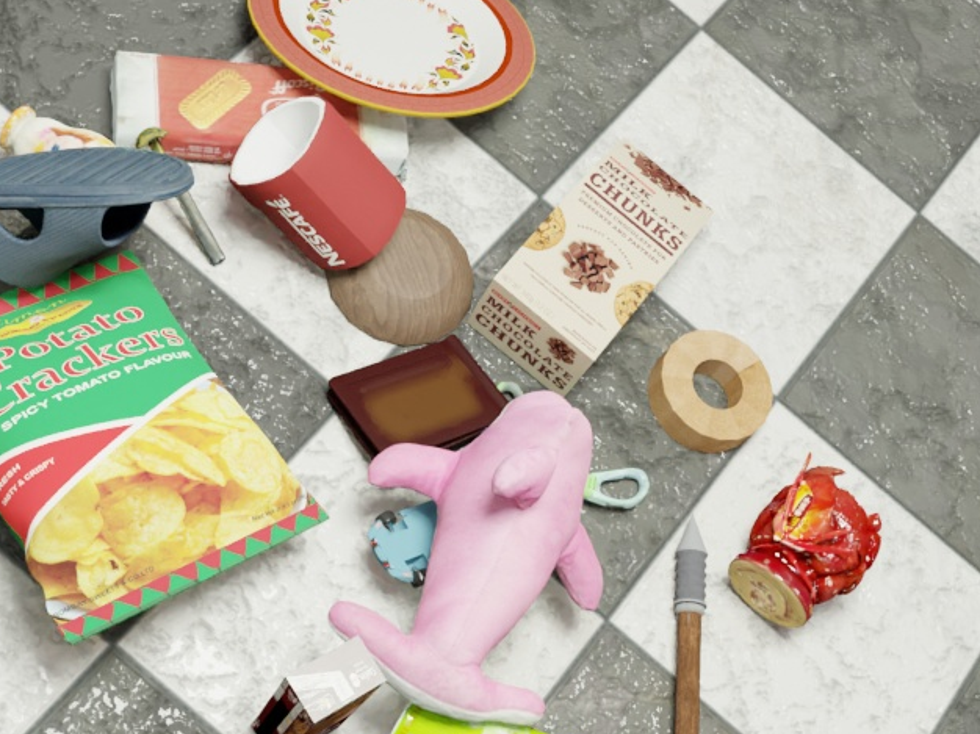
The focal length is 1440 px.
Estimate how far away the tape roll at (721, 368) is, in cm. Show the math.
Endpoints: (647, 391), (773, 392)
Physical size: about 9.9 cm
Size in the image = sqrt((773 - 647)^2 + (392 - 391)^2) = 126 px
Depth = focal length * physical size / size in the image = 1440 * 9.9 / 126 = 113.1 cm
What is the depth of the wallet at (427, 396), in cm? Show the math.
Endpoints: (349, 433), (493, 381)
Physical size: about 11.2 cm
Size in the image = sqrt((493 - 349)^2 + (433 - 381)^2) = 153 px
Depth = focal length * physical size / size in the image = 1440 * 11.2 / 153 = 105.4 cm
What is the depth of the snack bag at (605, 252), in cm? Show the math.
Endpoints: (666, 171), (511, 359)
Physical size: about 18.8 cm
Size in the image = sqrt((666 - 511)^2 + (359 - 171)^2) = 244 px
Depth = focal length * physical size / size in the image = 1440 * 18.8 / 244 = 111.0 cm
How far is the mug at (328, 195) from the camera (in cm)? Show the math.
Endpoints: (254, 124), (386, 246)
Physical size: about 13.0 cm
Size in the image = sqrt((386 - 254)^2 + (246 - 124)^2) = 180 px
Depth = focal length * physical size / size in the image = 1440 * 13.0 / 180 = 104.0 cm
